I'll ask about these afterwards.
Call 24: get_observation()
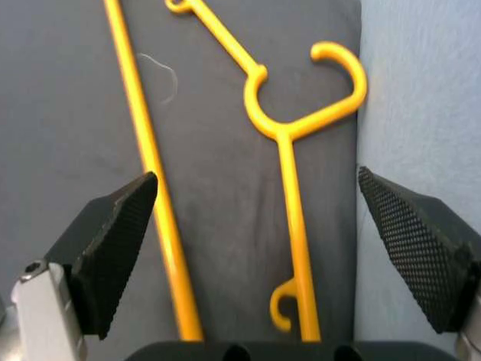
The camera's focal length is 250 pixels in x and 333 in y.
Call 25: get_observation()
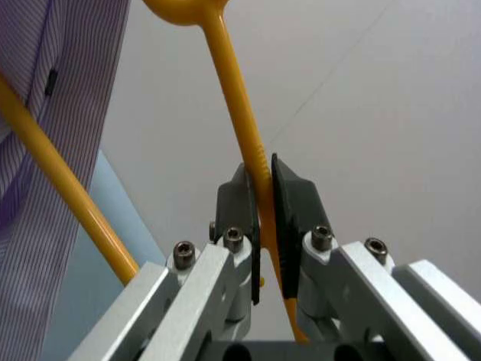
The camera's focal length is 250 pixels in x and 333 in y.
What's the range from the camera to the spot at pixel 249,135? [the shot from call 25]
11.9 cm.
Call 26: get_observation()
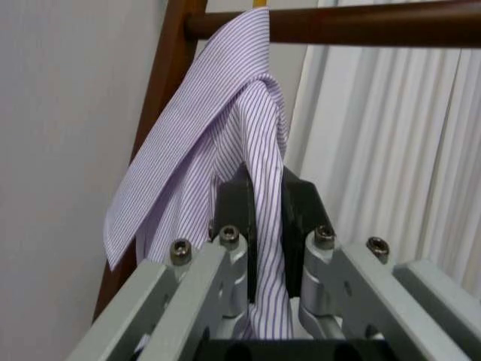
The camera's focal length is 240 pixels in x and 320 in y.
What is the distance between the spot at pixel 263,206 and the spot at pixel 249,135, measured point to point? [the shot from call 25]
2.7 cm.
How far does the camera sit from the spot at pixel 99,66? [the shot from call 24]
20.8 cm.
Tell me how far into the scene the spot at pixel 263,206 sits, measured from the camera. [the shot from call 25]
12.4 cm.
